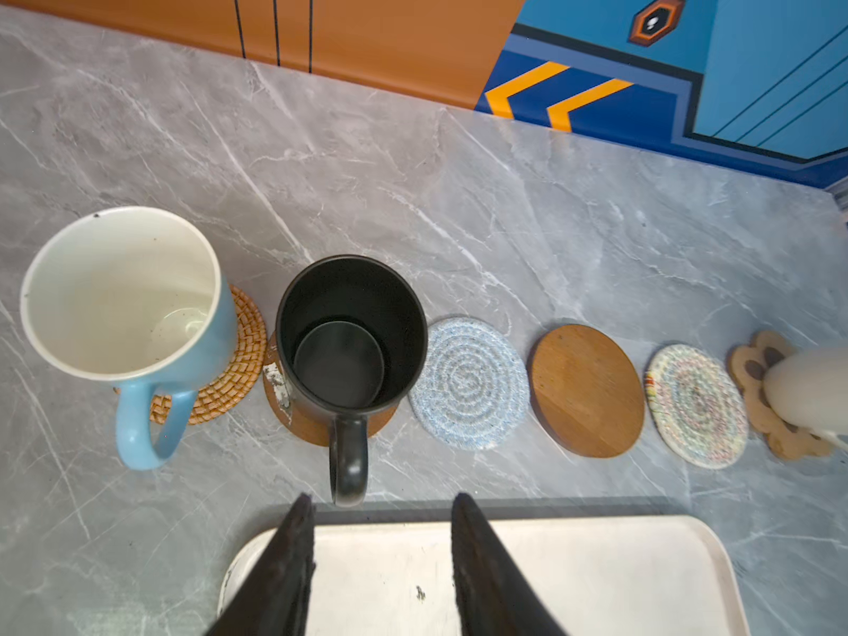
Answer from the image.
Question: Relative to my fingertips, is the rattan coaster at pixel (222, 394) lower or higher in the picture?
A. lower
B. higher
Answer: B

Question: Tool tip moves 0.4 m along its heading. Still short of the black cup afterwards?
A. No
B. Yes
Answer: A

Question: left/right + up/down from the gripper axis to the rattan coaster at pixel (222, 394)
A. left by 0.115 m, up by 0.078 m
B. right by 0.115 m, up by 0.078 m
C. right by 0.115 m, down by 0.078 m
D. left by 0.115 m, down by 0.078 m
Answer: D

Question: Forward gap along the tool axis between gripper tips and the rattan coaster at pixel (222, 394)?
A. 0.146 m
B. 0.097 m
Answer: A

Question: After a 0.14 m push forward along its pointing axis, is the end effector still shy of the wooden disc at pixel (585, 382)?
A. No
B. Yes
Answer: B

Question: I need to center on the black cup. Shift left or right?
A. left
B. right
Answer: A

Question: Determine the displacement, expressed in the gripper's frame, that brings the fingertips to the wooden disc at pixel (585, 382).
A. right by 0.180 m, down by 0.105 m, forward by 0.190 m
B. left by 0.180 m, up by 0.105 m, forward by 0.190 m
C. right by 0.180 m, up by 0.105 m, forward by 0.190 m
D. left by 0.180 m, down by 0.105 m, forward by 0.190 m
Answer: A

